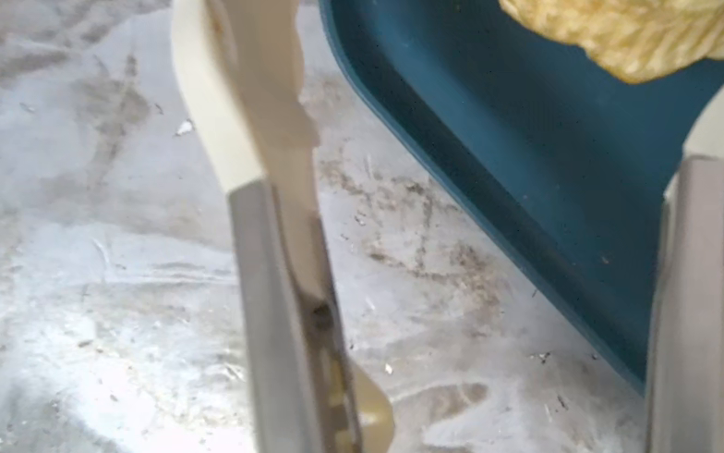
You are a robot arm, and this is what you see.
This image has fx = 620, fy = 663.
Can you tell how far point (625, 64) is from the camera (inches)? Digits only.
Answer: 4.4
Give me the depth of point (369, 274). Use inches. Digits only.
Answer: 6.5
What's the camera's distance to point (514, 297) (inches)? Digits only.
Answer: 6.3
Kindly provide the distance between point (649, 258) and point (139, 249). Use inches. Digits only.
Answer: 5.1
Tell me if point (203, 219) is beyond 3 inches from the camera.
Answer: yep
Point (139, 249) is how far from the camera (inches)? Digits only.
Answer: 6.9
Nearer to camera: point (12, 14), or point (649, 258)?
Answer: point (649, 258)
